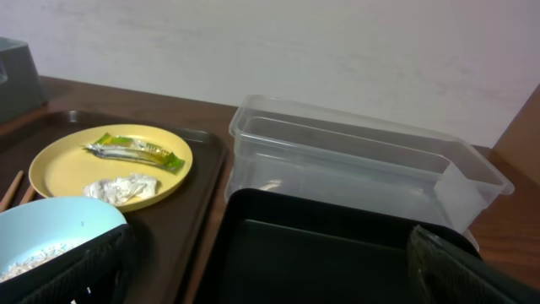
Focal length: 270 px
### What is the lateral distance, with direction, from the gripper tips to the plate at (66, 168) (millimeters)? No need to be exact.
left 254 millimeters

### Moving forward 400 millimeters along where it's aimed, does the hand stay short of the black tray at (305, 250)?
no

### What's the forward offset of the plate at (66, 168) from the fingertips along the tool axis (millimeters)? No need to be exact.
227 millimeters

